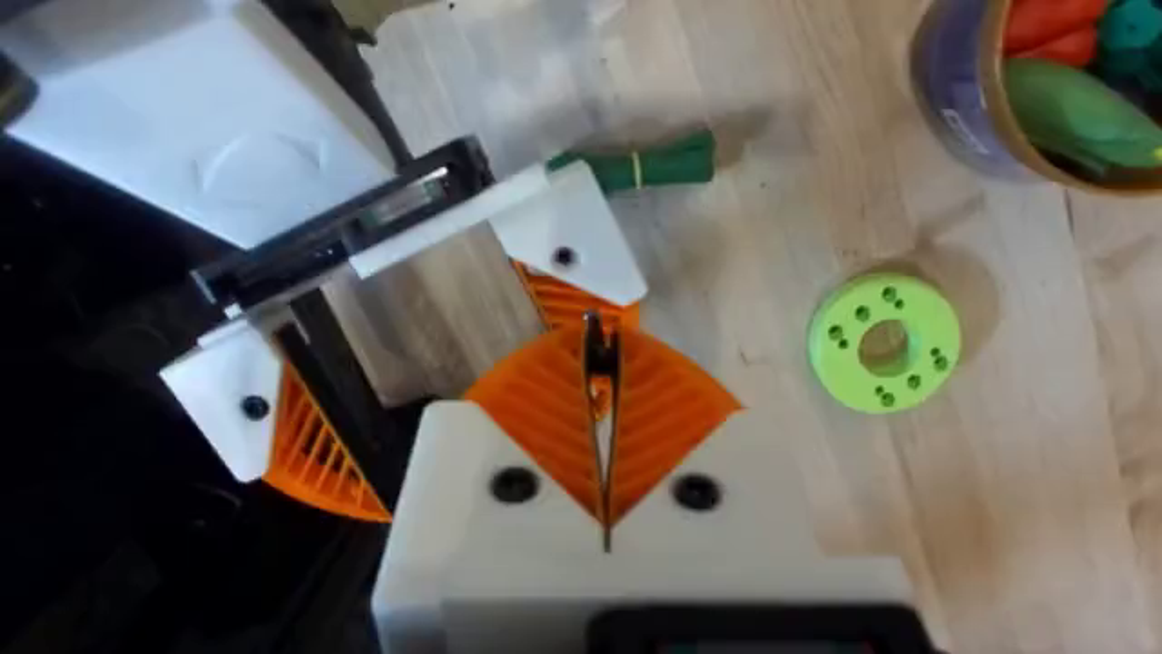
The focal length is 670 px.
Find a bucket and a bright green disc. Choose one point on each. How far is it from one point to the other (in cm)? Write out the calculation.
Bucket: pixel (961, 109), depth ≈ 32.8 cm
Bright green disc: pixel (883, 340), depth ≈ 42.1 cm
Gap in the image plane ≈ 11.7 cm
Depth gap = 42.1 - 32.8 = 9.3 cm
Distance = √(gap in the image plane² + depth gap²) = √(11.7² + 9.3²) = 14.9 cm
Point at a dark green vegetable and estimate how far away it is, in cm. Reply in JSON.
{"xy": [656, 164], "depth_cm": 37.4}
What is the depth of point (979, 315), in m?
0.417
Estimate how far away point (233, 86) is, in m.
0.157
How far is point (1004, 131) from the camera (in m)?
0.298
